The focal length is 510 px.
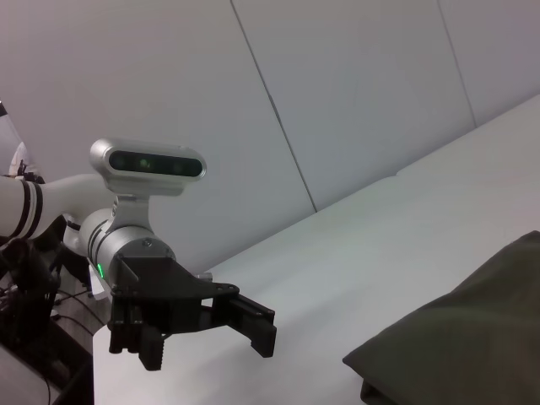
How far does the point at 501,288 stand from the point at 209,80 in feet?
1.983

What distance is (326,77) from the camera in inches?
37.51

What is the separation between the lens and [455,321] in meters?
0.438

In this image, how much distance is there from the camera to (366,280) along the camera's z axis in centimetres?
60.7

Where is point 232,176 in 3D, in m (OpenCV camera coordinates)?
(-0.076, -0.051, 0.923)

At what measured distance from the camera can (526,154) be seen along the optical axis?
30.69 inches

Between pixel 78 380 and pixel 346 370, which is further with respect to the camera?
pixel 78 380

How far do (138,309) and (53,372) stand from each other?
1407mm

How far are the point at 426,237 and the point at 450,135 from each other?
1.570ft

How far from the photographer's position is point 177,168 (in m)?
0.492

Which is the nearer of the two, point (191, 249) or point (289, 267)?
point (289, 267)

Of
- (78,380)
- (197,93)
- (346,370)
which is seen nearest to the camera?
(346,370)

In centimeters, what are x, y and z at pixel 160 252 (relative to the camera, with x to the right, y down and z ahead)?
(-11.1, 4.7, 49.9)

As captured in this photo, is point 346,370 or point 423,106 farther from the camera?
point 423,106

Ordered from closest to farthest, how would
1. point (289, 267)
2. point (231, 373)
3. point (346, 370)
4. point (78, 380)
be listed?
1. point (346, 370)
2. point (231, 373)
3. point (289, 267)
4. point (78, 380)

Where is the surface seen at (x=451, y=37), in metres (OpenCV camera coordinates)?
(0.351, -0.332, 1.022)

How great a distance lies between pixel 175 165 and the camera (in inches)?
19.30

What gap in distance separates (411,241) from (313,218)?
295mm

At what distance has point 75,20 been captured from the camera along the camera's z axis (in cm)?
80.6

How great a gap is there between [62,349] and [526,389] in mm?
1559

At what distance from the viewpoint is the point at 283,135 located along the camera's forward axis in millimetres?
944

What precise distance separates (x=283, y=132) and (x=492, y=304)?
571 millimetres

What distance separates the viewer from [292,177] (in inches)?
37.84
